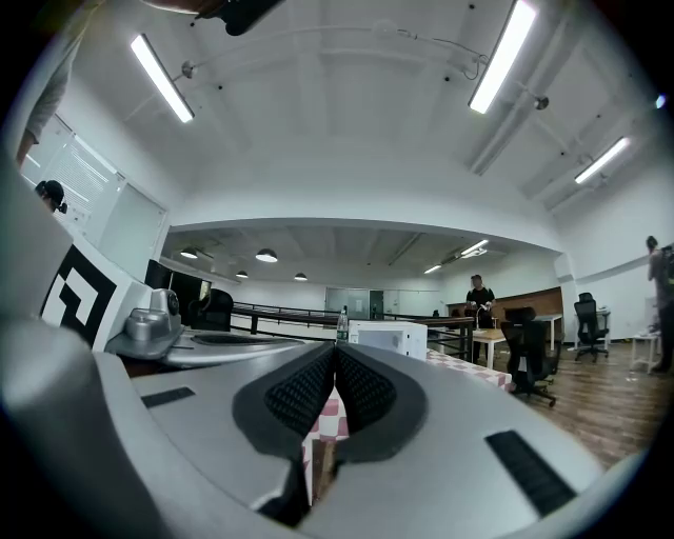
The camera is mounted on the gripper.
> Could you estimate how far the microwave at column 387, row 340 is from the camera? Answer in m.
The camera sees the microwave at column 387, row 340 at a depth of 1.10 m.
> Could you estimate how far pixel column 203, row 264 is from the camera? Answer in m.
The camera sees pixel column 203, row 264 at a depth of 4.69 m.
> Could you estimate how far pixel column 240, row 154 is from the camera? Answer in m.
The camera sees pixel column 240, row 154 at a depth of 2.22 m.
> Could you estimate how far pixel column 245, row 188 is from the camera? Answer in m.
The camera sees pixel column 245, row 188 at a depth of 2.06 m.
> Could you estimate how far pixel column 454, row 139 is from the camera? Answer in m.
The camera sees pixel column 454, row 139 at a depth of 1.80 m.
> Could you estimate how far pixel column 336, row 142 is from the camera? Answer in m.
The camera sees pixel column 336, row 142 at a depth of 2.19 m.
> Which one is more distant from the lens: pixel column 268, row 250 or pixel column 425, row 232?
In this photo, of pixel column 268, row 250 and pixel column 425, row 232, the more distant one is pixel column 268, row 250.
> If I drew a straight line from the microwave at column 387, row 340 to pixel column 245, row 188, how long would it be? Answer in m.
A string stretched from the microwave at column 387, row 340 to pixel column 245, row 188 would measure 2.64 m.
